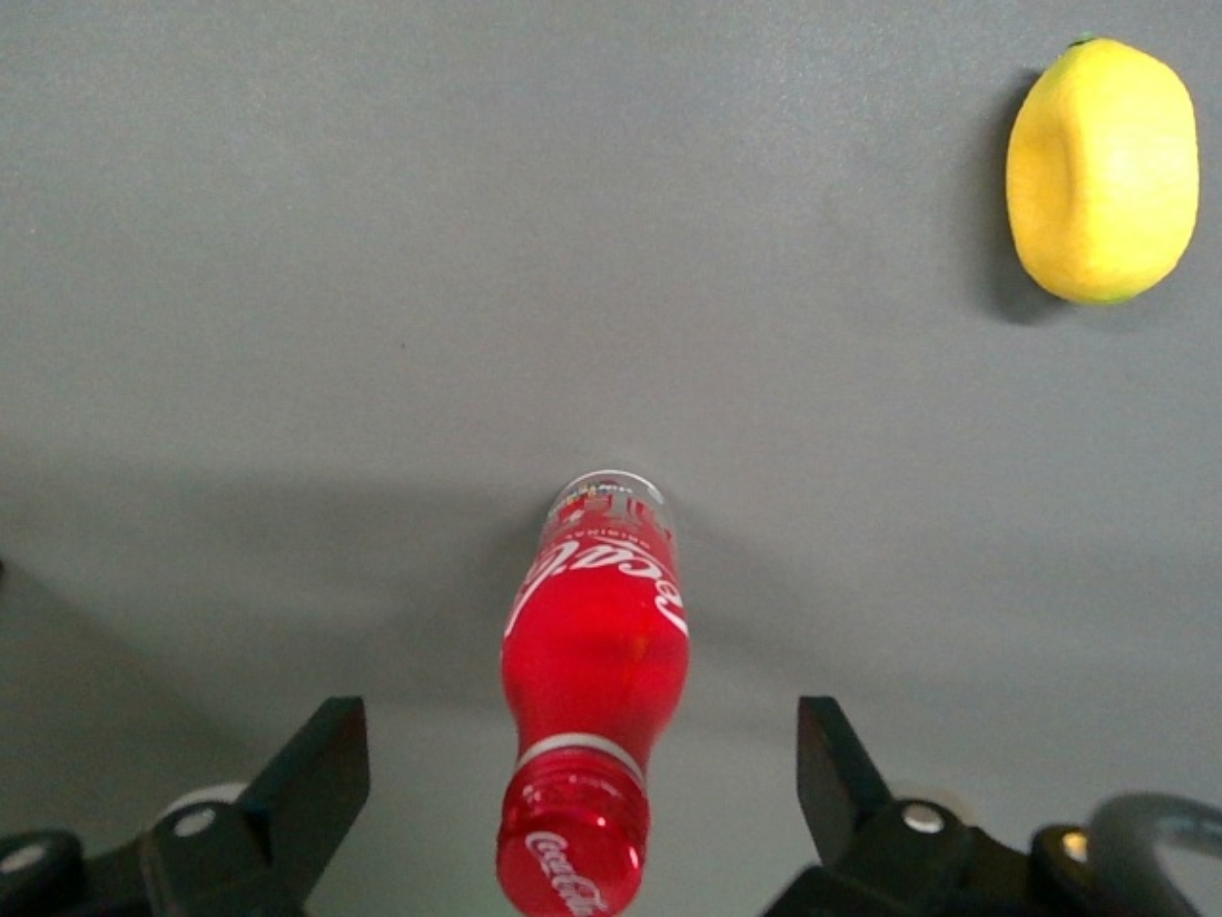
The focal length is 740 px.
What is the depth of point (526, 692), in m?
0.175
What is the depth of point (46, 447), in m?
0.300
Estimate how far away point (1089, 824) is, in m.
0.340
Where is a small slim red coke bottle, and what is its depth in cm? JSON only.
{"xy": [596, 635], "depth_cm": 18.2}
